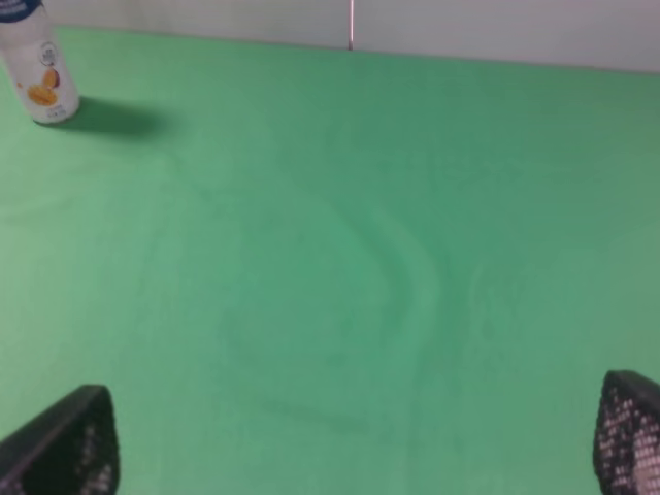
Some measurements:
(1) What depth does the camera see the bottle @ (40, 64) at in cm?
Solution: About 55.0 centimetres
(2) What's the camera's distance to the spot at pixel (553, 130) in cm?
Solution: About 58.7 centimetres
(3) How far does the camera sit from the spot at pixel (515, 138) in cm?
Solution: About 57.9 centimetres
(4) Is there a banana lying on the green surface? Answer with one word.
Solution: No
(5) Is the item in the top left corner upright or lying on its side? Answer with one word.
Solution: Upright
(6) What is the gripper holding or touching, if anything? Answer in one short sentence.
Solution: The gripper isn't holding anything.
